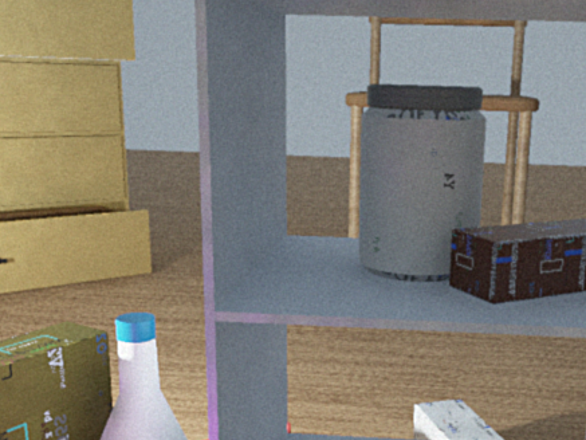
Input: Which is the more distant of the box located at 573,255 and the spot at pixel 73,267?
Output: the spot at pixel 73,267
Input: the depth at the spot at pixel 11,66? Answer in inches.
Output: 75 inches
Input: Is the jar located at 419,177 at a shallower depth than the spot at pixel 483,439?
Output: yes
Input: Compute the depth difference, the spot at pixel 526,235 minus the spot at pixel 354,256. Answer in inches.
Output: -4 inches
